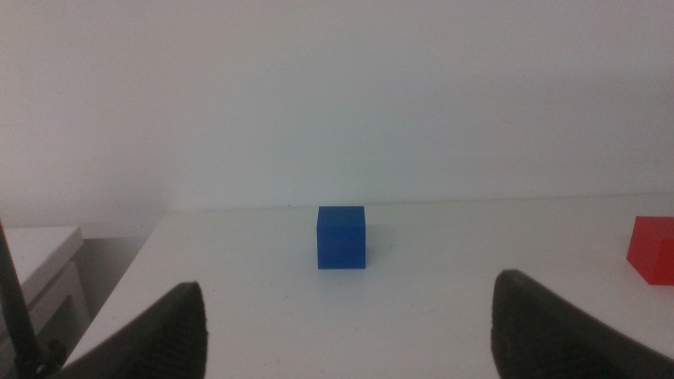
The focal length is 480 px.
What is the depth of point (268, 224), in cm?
61.2
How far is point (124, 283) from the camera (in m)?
0.49
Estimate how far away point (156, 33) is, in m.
0.56
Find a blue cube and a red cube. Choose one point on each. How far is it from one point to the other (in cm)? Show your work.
Blue cube: at (340, 225), depth ≈ 48.1 cm
Red cube: at (651, 245), depth ≈ 46.1 cm
Difference across the image ≈ 29.9 cm
Depth difference = 48.1 - 46.1 = 2.0 cm
Straight-line distance = √(difference across the image² + depth difference²) = √(29.9² + 2.0²) = 30.0 cm
